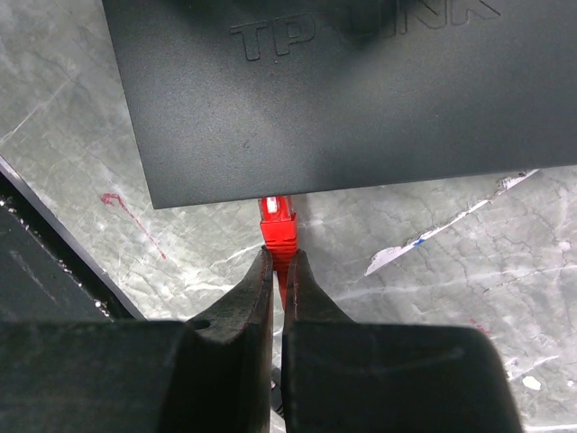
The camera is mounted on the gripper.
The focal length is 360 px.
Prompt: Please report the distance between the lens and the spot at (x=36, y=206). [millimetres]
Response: 167 mm

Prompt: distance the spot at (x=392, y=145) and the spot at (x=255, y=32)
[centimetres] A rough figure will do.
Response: 5 cm

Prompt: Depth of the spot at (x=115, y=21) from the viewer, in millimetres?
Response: 113 mm

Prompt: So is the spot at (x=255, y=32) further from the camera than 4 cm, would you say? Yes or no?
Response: yes

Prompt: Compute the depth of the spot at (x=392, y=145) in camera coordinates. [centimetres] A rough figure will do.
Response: 11 cm

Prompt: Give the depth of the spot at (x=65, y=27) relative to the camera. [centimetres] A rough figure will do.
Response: 14 cm

